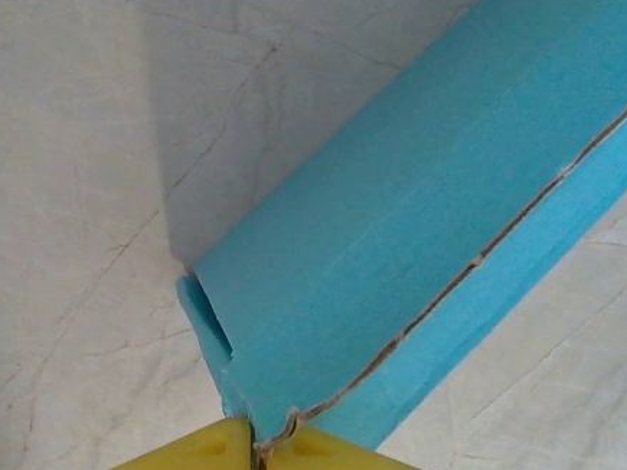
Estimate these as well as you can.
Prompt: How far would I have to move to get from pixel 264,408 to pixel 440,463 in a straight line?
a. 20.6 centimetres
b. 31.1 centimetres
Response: a

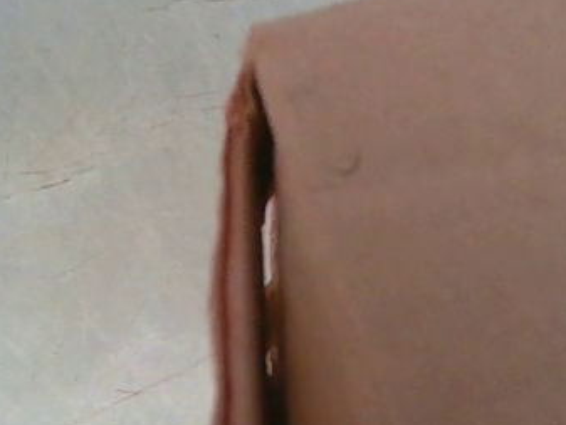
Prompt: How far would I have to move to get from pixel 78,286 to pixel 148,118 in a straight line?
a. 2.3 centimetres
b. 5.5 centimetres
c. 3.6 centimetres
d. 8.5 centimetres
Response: b

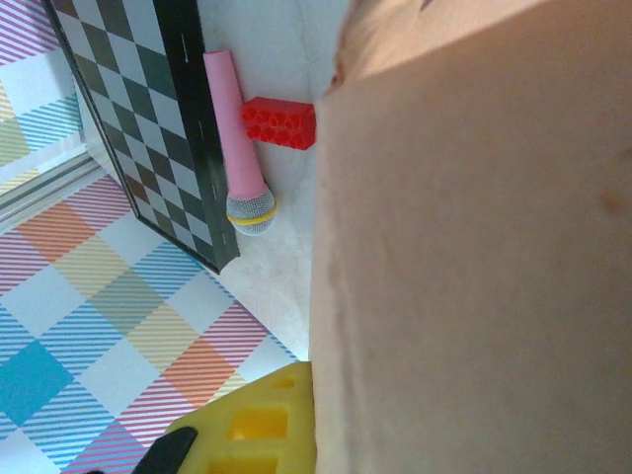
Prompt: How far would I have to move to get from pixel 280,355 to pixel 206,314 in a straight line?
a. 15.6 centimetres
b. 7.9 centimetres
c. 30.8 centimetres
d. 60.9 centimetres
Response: a

